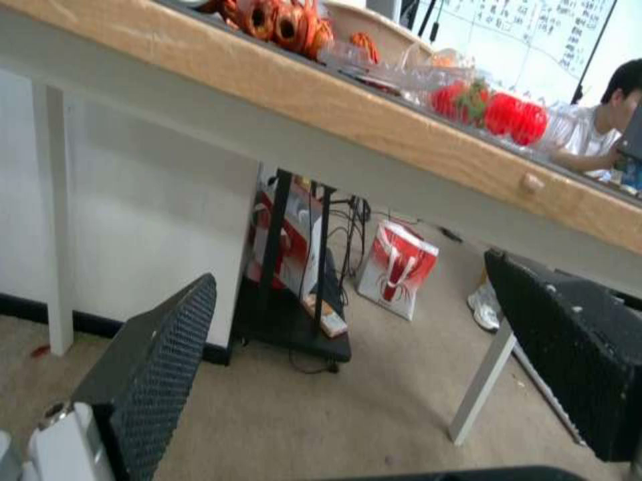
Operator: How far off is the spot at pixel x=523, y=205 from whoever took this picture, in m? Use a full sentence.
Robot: The camera is separated from the spot at pixel x=523, y=205 by 0.20 meters.
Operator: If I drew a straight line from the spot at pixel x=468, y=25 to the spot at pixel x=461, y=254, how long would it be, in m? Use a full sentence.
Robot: distance from the spot at pixel x=468, y=25 to the spot at pixel x=461, y=254 is roughly 1.33 meters
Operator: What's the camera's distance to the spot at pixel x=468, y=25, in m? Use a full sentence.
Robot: From the viewpoint of this photo, the spot at pixel x=468, y=25 is 2.41 meters away.
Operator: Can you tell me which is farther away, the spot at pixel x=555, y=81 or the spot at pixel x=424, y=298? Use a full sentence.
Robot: Depth comparison of the spot at pixel x=555, y=81 and the spot at pixel x=424, y=298: the farther is the spot at pixel x=555, y=81.
